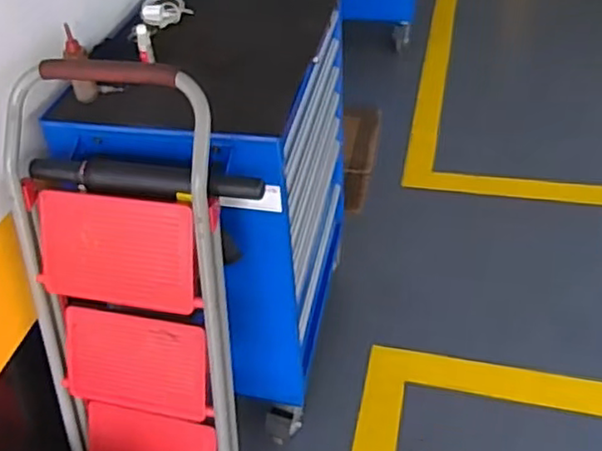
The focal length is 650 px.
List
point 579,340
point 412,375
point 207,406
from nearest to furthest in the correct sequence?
point 207,406 → point 412,375 → point 579,340

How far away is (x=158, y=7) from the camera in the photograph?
1.372 meters

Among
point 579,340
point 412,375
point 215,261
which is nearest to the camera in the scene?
point 215,261

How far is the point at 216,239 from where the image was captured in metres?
1.045

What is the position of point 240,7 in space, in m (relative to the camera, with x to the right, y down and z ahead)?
(-0.137, -0.493, 1.444)

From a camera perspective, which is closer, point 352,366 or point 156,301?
point 156,301

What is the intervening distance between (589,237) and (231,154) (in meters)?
1.529

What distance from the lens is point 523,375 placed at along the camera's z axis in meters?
1.808

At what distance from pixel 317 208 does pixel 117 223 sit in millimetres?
589

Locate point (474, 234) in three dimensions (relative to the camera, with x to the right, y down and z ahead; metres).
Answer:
(0.589, 0.029, 2.273)

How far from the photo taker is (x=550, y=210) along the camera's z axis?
2.220 m

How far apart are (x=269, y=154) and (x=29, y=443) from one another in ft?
2.530

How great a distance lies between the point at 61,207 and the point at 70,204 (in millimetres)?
20

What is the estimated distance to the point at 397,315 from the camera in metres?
2.311

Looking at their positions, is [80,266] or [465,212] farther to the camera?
[465,212]

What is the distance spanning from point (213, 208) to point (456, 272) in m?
1.435

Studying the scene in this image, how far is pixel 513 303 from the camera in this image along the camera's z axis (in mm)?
2224

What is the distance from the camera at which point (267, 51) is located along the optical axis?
4.727 feet

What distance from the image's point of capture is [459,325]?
7.433 feet

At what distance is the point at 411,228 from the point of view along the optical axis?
2302 mm

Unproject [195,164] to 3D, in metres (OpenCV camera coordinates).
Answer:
(-0.161, -0.093, 0.979)

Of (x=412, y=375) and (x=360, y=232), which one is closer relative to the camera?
(x=412, y=375)

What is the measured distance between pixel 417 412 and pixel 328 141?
29.38 inches
